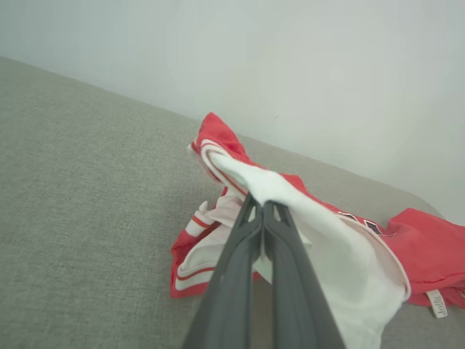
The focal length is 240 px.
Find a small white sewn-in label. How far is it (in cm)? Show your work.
Location: (439, 308)
Edge pixels: (432, 290), (443, 317)
Span in the image = √((443 - 432)² + (317 - 290)²) = 29 px
Actual span ≈ 3.3 cm
Depth = focal length · actual span / span in the image = 240 · 3.3 / 29 = 27.3 cm
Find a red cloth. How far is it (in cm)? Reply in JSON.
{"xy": [447, 253], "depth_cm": 30.0}
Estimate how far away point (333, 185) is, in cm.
42.3
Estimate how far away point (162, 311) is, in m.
0.161
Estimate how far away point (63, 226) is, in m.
0.170
